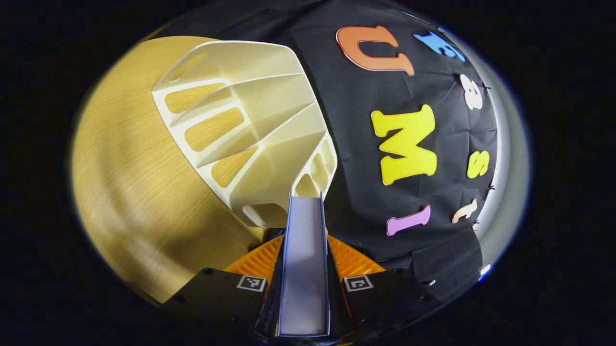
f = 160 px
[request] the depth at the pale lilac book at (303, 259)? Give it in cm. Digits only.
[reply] 10.0
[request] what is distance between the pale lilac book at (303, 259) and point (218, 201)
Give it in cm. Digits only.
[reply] 20.9
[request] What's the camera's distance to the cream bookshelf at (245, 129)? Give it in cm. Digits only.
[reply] 32.8
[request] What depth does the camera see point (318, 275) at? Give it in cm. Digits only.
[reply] 8.7
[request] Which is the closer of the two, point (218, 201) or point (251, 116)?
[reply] point (218, 201)
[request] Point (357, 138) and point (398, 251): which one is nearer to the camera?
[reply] point (357, 138)
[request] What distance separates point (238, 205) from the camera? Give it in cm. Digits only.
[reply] 24.9
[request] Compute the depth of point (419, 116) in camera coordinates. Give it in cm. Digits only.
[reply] 43.6
